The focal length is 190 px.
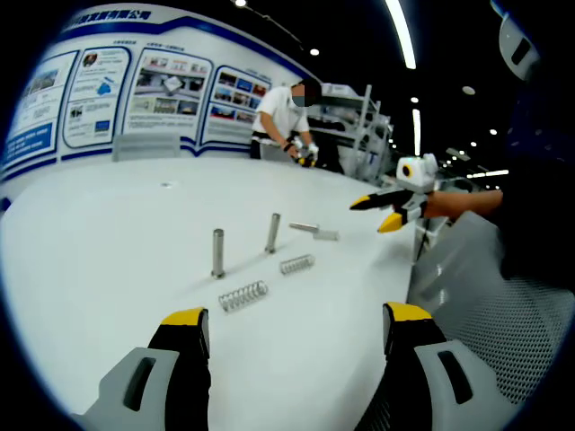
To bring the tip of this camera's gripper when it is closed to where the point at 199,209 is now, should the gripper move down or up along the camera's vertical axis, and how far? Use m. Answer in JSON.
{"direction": "up", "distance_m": 0.080}

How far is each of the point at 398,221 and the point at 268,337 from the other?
0.251 meters

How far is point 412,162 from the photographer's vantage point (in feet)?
0.988

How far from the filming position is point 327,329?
0.545 feet

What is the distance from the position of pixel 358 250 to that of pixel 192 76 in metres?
2.396

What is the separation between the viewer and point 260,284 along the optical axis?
0.196m

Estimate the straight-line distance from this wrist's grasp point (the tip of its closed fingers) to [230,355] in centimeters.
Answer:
7.3

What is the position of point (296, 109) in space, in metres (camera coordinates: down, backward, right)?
(-0.958, -1.439, 0.041)

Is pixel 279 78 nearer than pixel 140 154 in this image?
No

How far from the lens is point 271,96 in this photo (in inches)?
51.49

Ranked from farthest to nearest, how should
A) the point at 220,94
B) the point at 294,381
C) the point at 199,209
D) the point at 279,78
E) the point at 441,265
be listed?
the point at 279,78 > the point at 220,94 > the point at 199,209 > the point at 441,265 > the point at 294,381

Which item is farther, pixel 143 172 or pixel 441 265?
pixel 143 172

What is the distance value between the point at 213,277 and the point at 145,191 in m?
0.355

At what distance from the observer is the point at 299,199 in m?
0.579

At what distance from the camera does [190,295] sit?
0.164 meters

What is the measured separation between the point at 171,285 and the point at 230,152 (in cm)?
255.2

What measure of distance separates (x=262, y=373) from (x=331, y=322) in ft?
0.299

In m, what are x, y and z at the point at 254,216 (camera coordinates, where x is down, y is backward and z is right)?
(-0.007, -0.385, -0.077)

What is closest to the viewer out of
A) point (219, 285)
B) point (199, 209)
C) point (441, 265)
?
point (219, 285)

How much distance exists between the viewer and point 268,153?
1.507m

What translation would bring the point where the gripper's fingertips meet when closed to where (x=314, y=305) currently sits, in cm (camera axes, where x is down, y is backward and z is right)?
(3.7, -8.1, 2.2)

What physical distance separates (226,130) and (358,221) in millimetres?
2308

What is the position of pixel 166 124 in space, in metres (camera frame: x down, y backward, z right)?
(-1.055, -1.557, -1.377)

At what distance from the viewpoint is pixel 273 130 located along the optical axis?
52.87 inches

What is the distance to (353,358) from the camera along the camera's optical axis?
135mm

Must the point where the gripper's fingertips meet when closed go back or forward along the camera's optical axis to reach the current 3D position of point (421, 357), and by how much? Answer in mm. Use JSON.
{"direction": "back", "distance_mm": 67}
